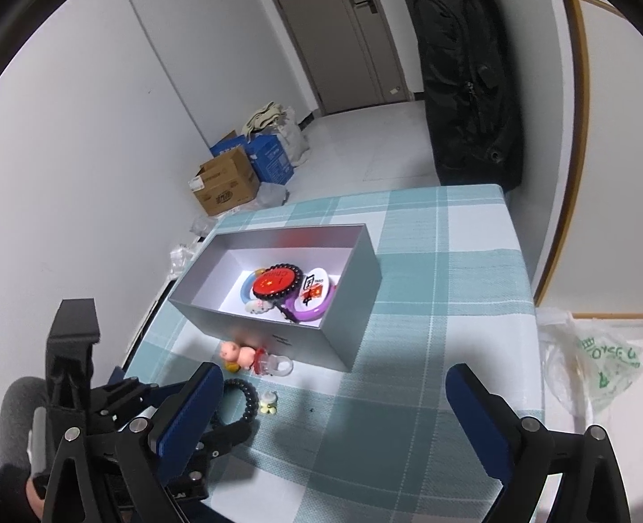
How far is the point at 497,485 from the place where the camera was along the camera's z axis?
0.307 ft

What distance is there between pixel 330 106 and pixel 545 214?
246.8 cm

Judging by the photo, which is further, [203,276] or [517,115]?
[517,115]

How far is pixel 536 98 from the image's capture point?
0.235 m

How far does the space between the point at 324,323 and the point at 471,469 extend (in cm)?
12.9

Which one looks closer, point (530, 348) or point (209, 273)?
point (530, 348)

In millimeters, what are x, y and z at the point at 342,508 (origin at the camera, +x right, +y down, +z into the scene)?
(10, 152, 118)

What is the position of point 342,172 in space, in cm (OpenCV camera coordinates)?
(10.6, -46.0, 136.9)

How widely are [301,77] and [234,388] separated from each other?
8.559 feet

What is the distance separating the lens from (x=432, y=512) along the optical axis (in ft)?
0.322

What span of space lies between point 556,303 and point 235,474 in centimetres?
54.8

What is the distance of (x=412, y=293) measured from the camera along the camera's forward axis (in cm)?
22.1

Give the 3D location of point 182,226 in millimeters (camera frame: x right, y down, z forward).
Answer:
(-655, -176, 1173)

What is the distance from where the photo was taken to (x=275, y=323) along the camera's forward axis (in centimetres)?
16.7

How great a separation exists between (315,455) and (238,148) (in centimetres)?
126.3

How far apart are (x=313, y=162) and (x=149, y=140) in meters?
0.953

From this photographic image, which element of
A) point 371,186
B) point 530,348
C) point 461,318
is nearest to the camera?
point 530,348

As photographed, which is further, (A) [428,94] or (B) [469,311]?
(A) [428,94]

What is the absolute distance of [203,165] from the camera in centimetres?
122.2

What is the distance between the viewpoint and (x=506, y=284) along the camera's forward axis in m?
0.187

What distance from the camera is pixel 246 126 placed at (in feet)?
4.568

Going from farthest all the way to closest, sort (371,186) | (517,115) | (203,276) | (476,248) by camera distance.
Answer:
(371,186) → (517,115) → (203,276) → (476,248)

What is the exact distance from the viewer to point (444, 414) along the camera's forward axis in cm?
14.2
